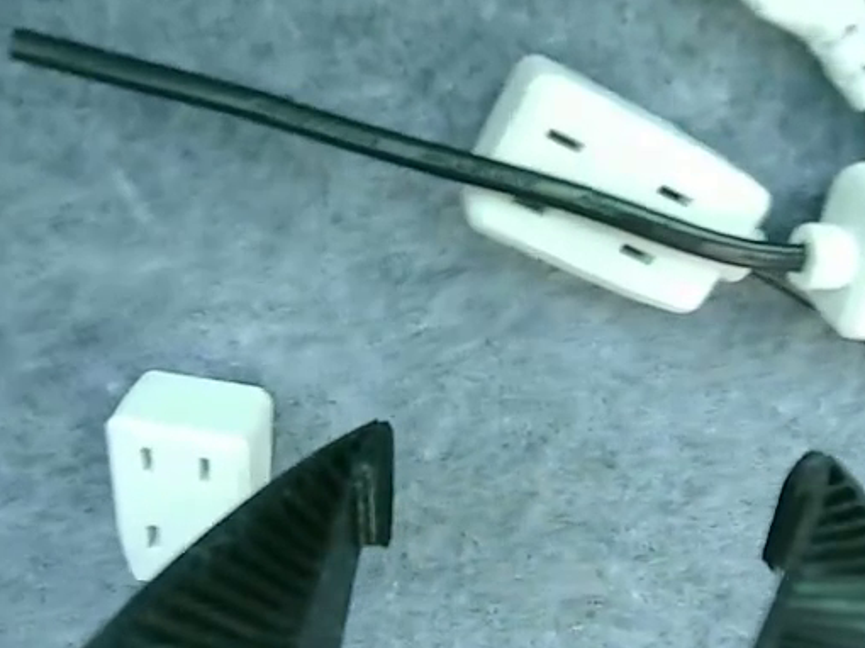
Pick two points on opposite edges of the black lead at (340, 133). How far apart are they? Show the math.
Real size ≈ 13.9 cm
Endpoints: (10, 38), (800, 266)
Size in pixels = √((800 - 10)² + (266 - 38)²) = 822 px
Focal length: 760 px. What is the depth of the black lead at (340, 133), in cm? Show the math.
Distance from the camera = focal length × real size / size in pixels = 760 × 13.9 / 822 = 12.9 cm
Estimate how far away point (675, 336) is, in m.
0.172
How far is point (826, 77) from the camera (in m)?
0.142
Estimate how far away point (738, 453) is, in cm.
18.8
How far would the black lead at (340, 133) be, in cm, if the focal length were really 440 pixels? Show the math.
Distance from the camera = focal length × real size / size in pixels = 440 × 13.9 / 822 = 7.4 cm
